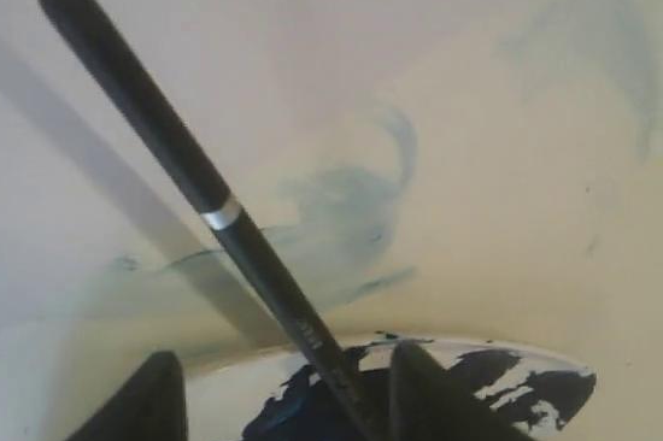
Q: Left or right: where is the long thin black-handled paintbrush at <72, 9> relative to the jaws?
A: left
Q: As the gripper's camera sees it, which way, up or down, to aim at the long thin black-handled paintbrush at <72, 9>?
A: up
